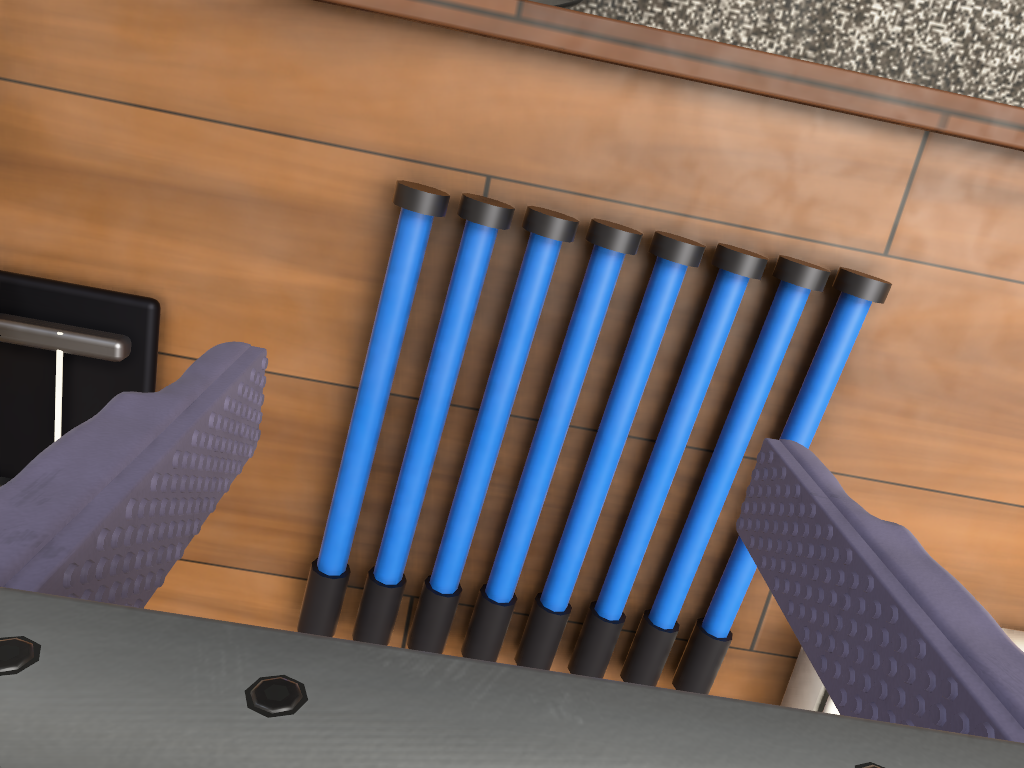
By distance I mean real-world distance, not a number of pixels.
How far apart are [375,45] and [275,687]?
36.6 centimetres

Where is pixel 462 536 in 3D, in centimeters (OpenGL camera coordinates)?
(-2.7, -8.2, -44.2)

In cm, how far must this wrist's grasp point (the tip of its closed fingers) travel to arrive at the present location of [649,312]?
23.4

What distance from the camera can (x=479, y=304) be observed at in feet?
1.380

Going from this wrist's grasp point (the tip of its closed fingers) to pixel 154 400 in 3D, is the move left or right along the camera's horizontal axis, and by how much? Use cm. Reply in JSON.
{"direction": "left", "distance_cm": 6.0}

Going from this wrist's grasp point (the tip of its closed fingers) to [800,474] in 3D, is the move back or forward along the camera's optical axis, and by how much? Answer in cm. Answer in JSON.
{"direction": "back", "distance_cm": 1.8}

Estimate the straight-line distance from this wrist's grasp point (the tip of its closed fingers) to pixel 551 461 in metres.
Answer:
0.246

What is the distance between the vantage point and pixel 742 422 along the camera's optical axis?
422mm

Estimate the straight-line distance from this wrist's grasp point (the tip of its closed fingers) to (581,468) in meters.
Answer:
0.270

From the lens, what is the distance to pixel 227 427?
0.153m

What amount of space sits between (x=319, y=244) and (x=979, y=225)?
0.329 metres

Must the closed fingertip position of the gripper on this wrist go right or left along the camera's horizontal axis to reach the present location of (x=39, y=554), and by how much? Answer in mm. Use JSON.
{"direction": "left", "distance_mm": 54}

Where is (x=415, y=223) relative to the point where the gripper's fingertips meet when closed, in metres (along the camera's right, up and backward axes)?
(-0.045, 0.088, -0.201)

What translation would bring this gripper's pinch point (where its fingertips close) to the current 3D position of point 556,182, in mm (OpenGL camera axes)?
(22, 111, -217)

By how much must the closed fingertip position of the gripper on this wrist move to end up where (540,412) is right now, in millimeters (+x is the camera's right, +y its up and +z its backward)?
(15, -2, -255)

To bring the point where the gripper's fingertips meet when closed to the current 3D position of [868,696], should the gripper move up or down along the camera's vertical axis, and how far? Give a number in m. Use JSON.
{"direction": "down", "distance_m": 0.035}

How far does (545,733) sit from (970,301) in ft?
1.419

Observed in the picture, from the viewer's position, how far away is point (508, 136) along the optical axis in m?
0.395

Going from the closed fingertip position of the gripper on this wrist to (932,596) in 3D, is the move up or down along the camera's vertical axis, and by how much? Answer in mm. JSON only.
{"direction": "down", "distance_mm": 19}

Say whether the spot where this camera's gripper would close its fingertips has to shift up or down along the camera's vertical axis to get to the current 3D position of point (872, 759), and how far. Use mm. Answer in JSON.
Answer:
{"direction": "down", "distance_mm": 19}
